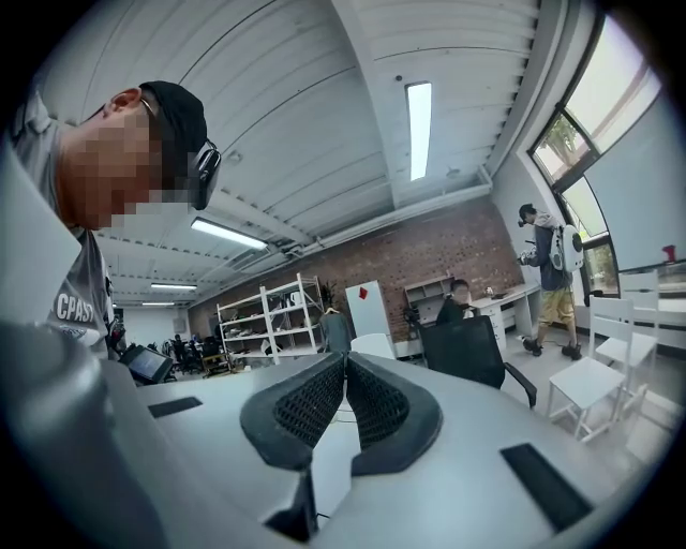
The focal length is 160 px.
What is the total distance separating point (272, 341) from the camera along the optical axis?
2.979 metres

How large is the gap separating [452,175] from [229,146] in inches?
102.58

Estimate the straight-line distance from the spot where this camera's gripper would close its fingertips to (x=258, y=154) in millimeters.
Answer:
1967

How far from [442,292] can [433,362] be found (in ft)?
6.567

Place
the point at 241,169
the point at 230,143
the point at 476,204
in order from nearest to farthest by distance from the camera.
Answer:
the point at 230,143 < the point at 241,169 < the point at 476,204

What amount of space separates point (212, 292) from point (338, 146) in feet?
18.963

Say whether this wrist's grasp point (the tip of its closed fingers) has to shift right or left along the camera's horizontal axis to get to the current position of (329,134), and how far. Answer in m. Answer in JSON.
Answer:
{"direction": "left", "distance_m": 0.129}

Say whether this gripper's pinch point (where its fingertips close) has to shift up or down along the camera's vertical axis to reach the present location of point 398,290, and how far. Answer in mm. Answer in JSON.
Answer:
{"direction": "down", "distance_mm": 207}

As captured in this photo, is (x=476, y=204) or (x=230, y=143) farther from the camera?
(x=476, y=204)

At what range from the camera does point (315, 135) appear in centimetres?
129.1

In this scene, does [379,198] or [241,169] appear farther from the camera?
[379,198]

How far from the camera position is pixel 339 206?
8.671ft

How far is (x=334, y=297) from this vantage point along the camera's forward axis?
331.8 centimetres

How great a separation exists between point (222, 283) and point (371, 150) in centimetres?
543.9

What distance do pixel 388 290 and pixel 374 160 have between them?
213.7 centimetres

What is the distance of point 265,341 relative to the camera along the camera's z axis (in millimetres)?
3227

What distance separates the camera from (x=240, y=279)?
14.083 ft

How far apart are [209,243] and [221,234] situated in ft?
3.926

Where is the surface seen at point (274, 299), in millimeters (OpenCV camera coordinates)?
(-1624, 565, 3656)

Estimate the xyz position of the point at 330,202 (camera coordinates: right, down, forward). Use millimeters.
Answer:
(-203, -1197, 2476)

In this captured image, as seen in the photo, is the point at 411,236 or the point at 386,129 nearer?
the point at 386,129

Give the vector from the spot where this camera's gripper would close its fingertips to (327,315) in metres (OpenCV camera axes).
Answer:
(-0.265, 0.635, 2.629)

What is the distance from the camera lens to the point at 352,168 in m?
1.861

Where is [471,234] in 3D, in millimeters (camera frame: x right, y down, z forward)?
(2351, -768, 2472)

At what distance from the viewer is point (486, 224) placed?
2.367 meters

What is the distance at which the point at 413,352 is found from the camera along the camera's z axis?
2645 millimetres

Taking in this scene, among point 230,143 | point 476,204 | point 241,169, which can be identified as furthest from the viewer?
point 476,204
